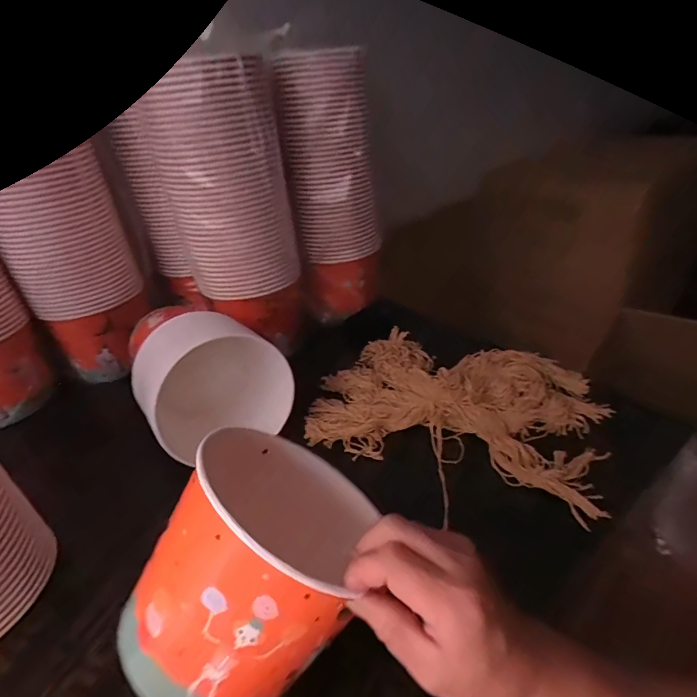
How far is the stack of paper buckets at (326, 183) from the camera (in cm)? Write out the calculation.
Opposite edges: (314, 49), (342, 320)
Real size ≈ 45.5 cm
Apparent size = sqrt((342 - 314)^2 + (320 - 49)^2) = 272 px
Focal length ≈ 440 px
Depth = focal length * real size / apparent size = 440 * 45.5 / 272 = 73.6 cm
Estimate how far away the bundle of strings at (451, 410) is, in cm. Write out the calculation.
Opposite edges: (310, 404), (608, 457)
Real size ≈ 39.4 cm
Apparent size = sqrt((608 - 310)^2 + (457 - 404)^2) = 303 px
Depth = focal length * real size / apparent size = 440 * 39.4 / 303 = 57.2 cm
